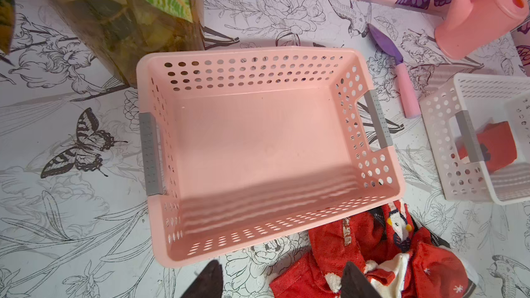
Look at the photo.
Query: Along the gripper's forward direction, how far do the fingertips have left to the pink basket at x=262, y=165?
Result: Approximately 21.0 cm.
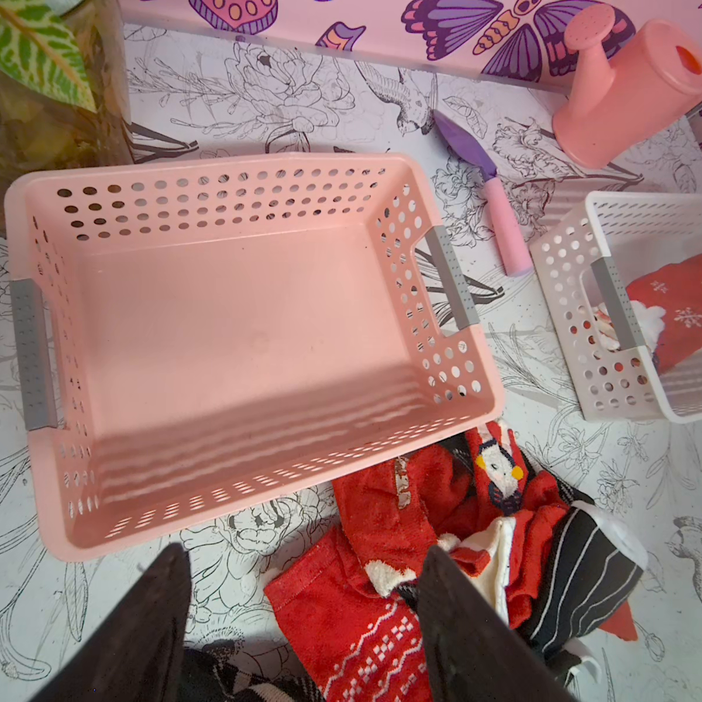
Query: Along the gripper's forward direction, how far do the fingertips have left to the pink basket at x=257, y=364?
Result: Approximately 22.0 cm.
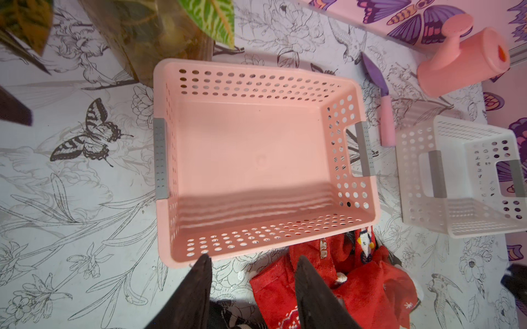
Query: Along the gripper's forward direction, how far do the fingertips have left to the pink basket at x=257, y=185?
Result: Approximately 19.1 cm.
